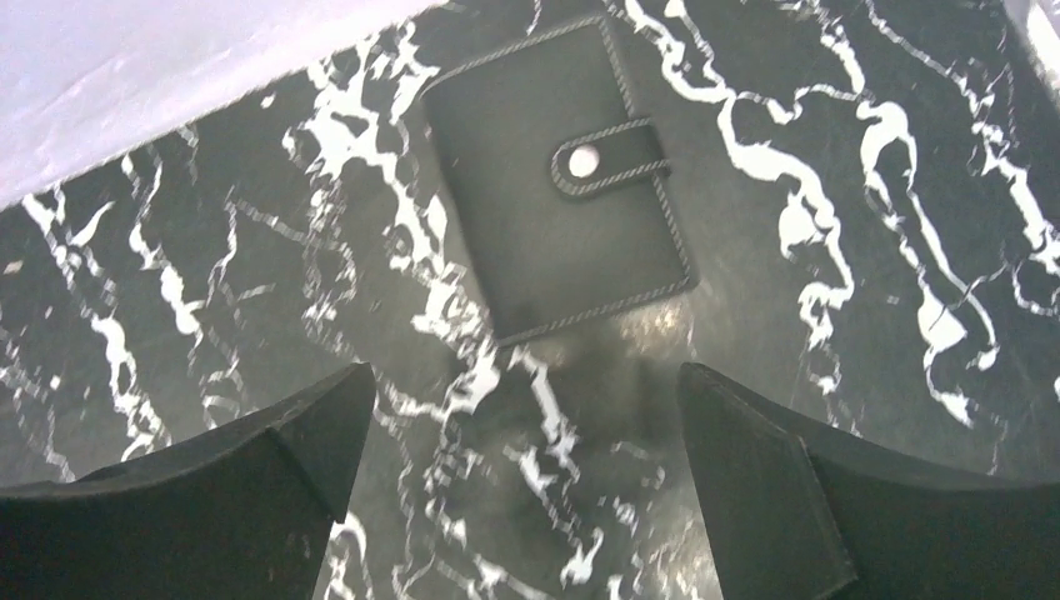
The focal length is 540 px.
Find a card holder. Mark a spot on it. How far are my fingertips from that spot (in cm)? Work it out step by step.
Where the fingertips would meet: at (524, 375), depth ≈ 14.9 cm
Card holder: at (554, 163), depth ≈ 21.3 cm
Forward = object depth - fingertip depth = 21.3 - 14.9 = 6.4 cm
Right of the fingertips ≈ 1.1 cm
Down from the fingertips ≈ -7.5 cm
Distance = √(forward² + right² + down²) = √(6.4² + 1.1² + (-7.5)²) = 9.9 cm
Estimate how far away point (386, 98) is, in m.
0.222
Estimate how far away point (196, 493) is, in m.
0.070
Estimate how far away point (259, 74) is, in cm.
22.6
